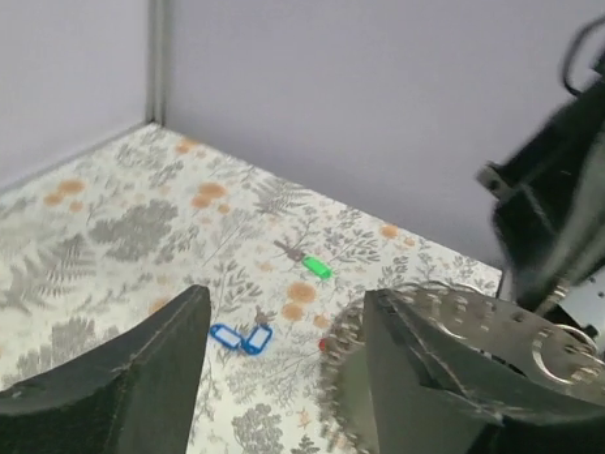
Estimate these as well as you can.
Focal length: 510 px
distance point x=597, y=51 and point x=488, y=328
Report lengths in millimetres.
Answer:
612 mm.
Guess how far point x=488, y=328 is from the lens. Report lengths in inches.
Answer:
7.8 in.
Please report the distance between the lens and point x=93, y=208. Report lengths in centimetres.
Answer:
75.6 cm.
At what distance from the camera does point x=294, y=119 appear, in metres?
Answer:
0.912 m.
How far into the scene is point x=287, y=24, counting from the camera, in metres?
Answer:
0.835 m.
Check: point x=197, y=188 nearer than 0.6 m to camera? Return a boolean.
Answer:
False
